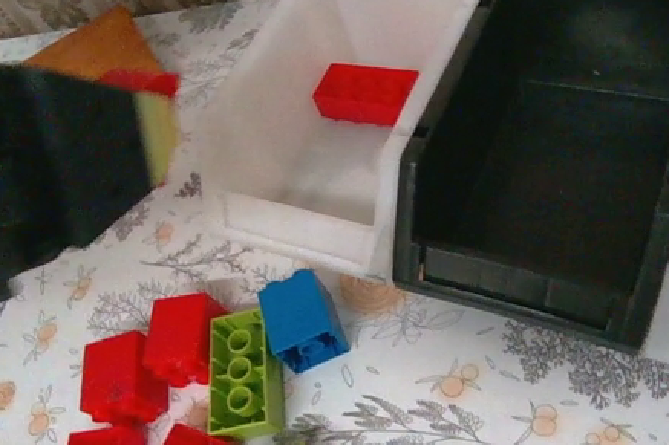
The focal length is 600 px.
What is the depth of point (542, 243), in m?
0.321
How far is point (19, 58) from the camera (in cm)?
53.3
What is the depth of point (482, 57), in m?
0.310
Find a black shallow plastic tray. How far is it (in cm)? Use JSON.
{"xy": [548, 156], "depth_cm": 34.8}
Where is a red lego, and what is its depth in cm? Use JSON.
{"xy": [355, 94], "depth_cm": 37.7}
